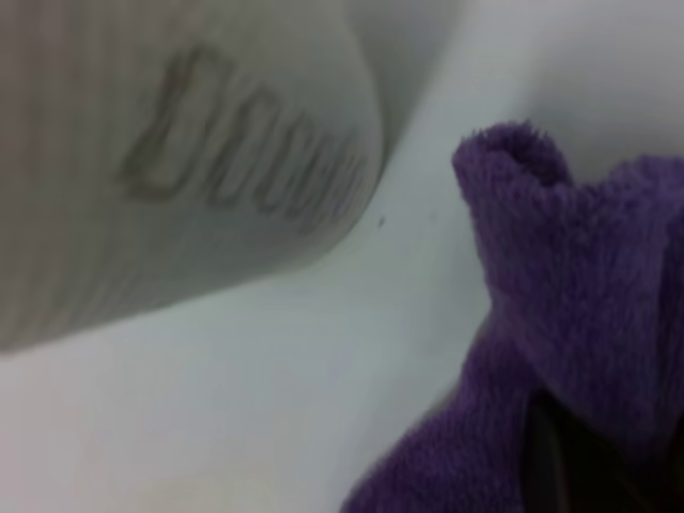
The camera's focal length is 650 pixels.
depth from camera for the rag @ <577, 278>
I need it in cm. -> 10.0 centimetres
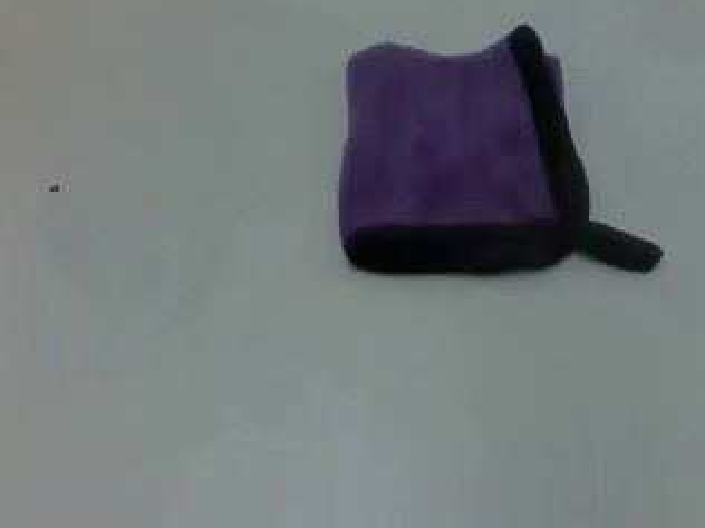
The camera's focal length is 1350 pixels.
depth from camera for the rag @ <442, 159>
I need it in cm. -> 58.7 centimetres
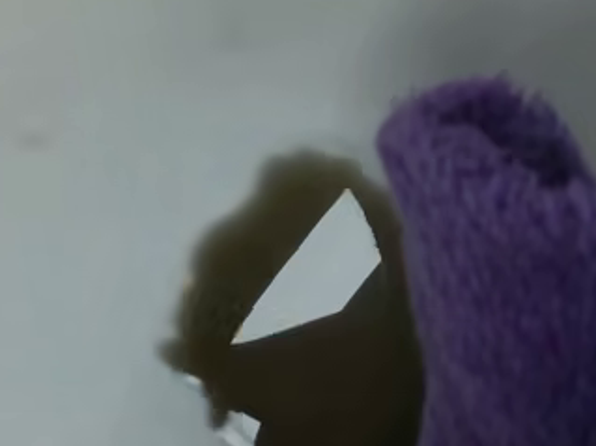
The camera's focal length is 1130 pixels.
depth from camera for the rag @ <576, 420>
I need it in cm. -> 10.0 centimetres
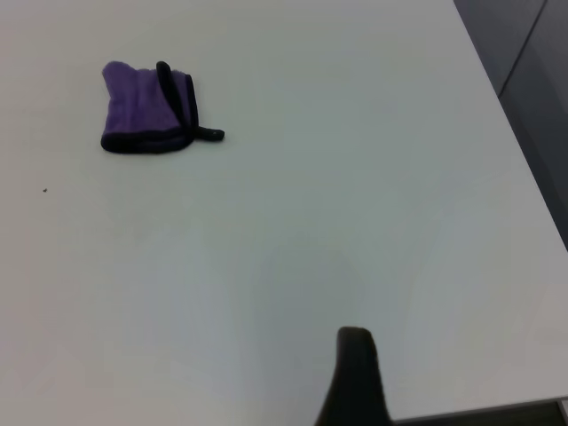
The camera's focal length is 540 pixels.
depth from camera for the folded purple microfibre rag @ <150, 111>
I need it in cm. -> 60.1 centimetres
